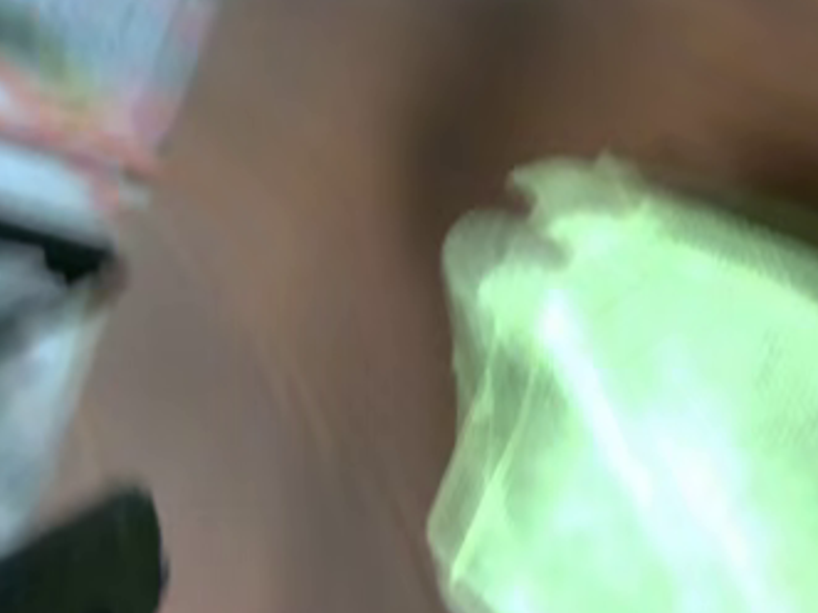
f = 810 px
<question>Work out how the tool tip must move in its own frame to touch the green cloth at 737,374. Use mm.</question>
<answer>right: 48, down: 20, forward: 70</answer>
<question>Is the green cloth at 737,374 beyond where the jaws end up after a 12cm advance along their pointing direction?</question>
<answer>No.</answer>
